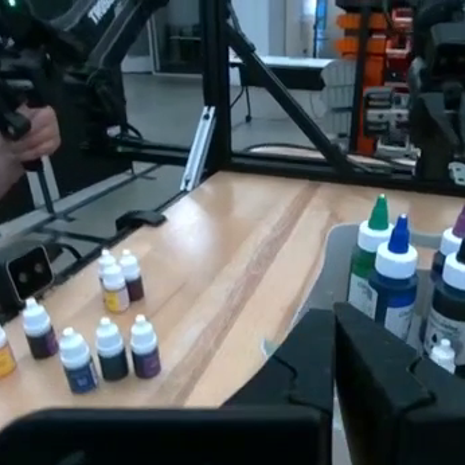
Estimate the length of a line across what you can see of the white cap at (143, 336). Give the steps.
Actual size ≈ 2.7 cm
Opposite edges: (143, 315), (143, 354)
Apparent size = 354 - 315 = 39 px
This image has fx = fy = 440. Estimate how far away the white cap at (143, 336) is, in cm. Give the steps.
Distance from the camera = focal length · actual size / apparent size = 440 · 2.7 / 39 = 30.5 cm
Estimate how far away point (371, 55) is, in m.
2.34
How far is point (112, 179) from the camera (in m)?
3.12
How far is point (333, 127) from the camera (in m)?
2.70
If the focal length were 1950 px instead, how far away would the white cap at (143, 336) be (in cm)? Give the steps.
Distance from the camera = focal length · actual size / apparent size = 1950 · 2.7 / 39 = 135.0 cm
